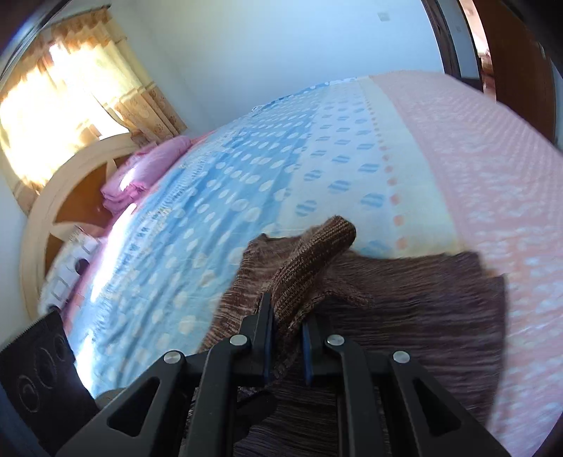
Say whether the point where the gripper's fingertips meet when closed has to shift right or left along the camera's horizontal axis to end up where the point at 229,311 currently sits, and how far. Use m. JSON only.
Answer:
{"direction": "left", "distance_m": 0.049}

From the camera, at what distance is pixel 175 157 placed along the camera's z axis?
1100 millimetres

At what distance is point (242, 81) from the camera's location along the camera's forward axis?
162.4cm

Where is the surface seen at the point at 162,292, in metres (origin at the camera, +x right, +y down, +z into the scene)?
(-0.212, 0.089, 0.329)

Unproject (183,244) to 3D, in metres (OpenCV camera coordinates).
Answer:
(-0.198, 0.006, 0.398)

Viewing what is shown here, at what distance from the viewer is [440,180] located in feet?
0.727

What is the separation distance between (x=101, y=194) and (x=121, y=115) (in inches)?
24.74

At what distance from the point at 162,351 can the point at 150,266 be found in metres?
0.227

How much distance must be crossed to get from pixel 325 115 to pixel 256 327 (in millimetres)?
590

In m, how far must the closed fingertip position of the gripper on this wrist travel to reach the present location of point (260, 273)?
0.060

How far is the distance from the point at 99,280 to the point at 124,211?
2.050ft

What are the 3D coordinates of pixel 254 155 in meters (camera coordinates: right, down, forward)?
(-0.074, -0.221, 0.520)

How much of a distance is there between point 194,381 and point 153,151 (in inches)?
54.26

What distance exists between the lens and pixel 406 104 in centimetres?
39.7

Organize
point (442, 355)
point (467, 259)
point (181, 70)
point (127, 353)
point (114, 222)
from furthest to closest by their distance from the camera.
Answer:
point (181, 70) > point (114, 222) > point (127, 353) > point (467, 259) > point (442, 355)

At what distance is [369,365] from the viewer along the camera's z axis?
65 millimetres

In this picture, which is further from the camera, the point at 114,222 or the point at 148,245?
the point at 114,222

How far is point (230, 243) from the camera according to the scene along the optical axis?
0.319 metres

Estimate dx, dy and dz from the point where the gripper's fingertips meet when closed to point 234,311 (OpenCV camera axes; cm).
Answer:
(-4.3, 2.3, 4.6)

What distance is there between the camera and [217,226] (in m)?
0.373

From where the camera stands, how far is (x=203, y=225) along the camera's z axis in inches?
16.05

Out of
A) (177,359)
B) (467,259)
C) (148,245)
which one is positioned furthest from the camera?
(148,245)

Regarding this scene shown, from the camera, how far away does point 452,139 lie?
0.257m

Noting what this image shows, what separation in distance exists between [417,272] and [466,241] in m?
0.075

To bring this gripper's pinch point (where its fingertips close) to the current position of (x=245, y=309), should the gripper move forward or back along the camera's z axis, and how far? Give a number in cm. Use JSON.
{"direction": "forward", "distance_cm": 4.1}
